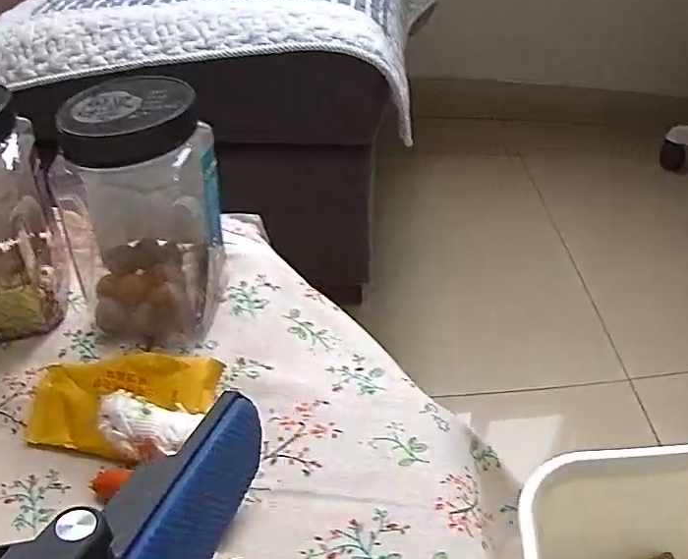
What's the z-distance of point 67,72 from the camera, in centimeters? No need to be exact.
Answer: ~59 centimeters
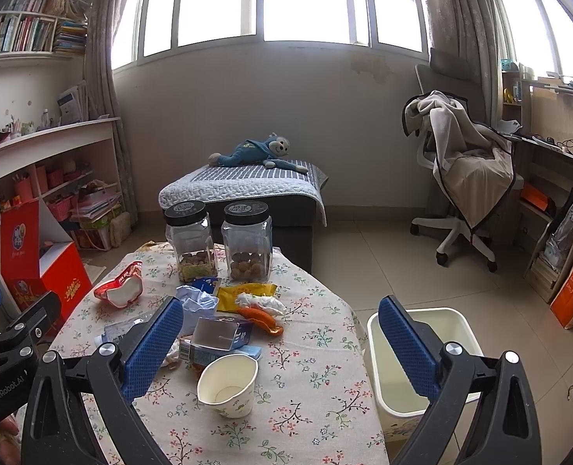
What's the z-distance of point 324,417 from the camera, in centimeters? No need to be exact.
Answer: ~24 centimeters
